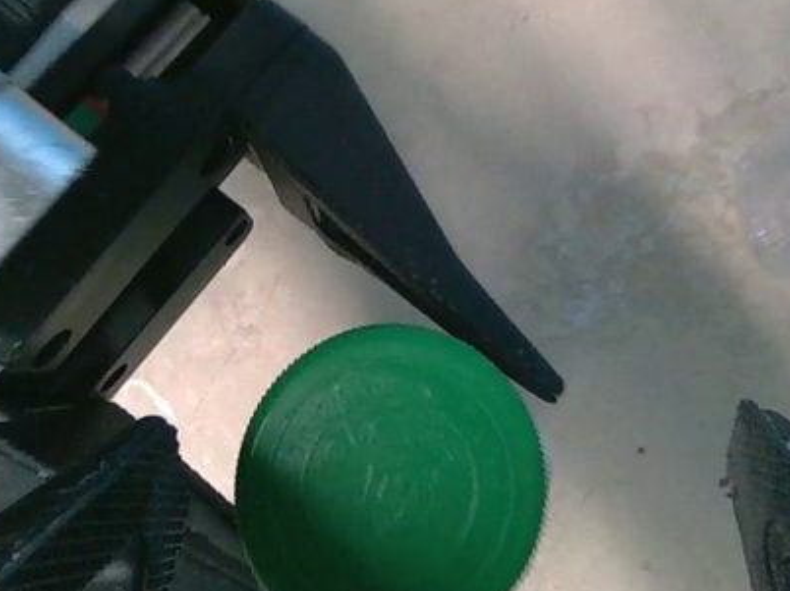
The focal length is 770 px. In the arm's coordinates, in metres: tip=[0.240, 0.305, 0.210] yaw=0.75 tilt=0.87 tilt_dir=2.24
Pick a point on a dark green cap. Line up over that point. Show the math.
Dark green cap: pixel (392, 487)
Spot straight below the gripper: (455, 454)
Gap right in the image ≈ -0.008 m
Gap up in the image ≈ -0.003 m
Image right, in the arm's axes = (cos(yaw), sin(yaw)) = (cos(0.75), sin(0.75)) = (0.732, 0.682)
Image up, in the arm's axes = (-sin(yaw), cos(yaw)) = (-0.682, 0.732)
Move = gap right · image right + gap up · image up = -0.008 · (0.732, 0.682) + (-0.003) · (-0.682, 0.732) = (-0.004, -0.008) m
Goal = tip + move = (0.240, 0.305) + (-0.004, -0.008) = (0.236, 0.297) m
Length of the move = √((-0.004)² + (-0.008)²) = 0.009 m
Lined up before moving (within 0.02 m)? 0.009 < 0.02, so yes
